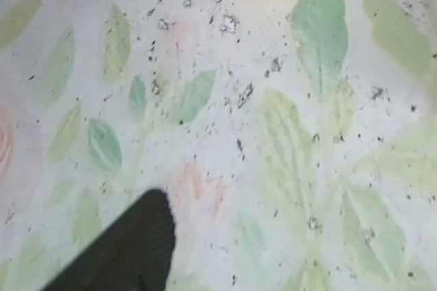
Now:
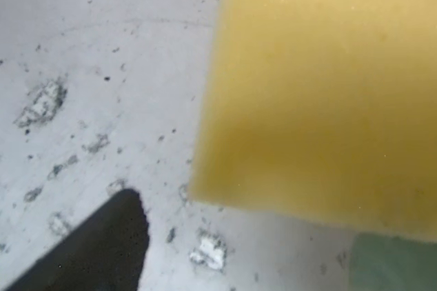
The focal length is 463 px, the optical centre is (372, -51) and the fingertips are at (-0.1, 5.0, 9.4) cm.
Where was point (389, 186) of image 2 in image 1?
out of view
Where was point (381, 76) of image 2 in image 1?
out of view
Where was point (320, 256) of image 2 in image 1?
[278, 17]
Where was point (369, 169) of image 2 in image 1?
out of view
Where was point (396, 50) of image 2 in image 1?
out of view
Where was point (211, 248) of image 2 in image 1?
[229, 22]
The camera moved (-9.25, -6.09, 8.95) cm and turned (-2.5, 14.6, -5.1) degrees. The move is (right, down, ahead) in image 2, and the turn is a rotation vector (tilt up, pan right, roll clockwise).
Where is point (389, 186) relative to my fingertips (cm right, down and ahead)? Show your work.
Same point in image 1: out of view, so can't triangulate
Depth by eye ≈ 10.6 cm
Right of the camera ≈ 0.4 cm
Down from the camera ≈ 5.0 cm
Offset = (right, down, depth) - fingertips = (0.4, 5.0, 10.6) - (-0.1, 5.0, 9.4) = (0.5, 0.0, 1.2) cm
Between the fingers? maybe
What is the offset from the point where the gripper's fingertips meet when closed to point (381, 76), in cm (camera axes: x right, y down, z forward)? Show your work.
Same point in image 1: out of view, so can't triangulate
Depth by eye ≈ 11.2 cm
Right of the camera ≈ 0.2 cm
Down from the camera ≈ 2.9 cm
Offset = (right, down, depth) - fingertips = (0.2, 2.9, 11.2) - (-0.1, 5.0, 9.4) = (0.3, -2.1, 1.8) cm
Between the fingers? no
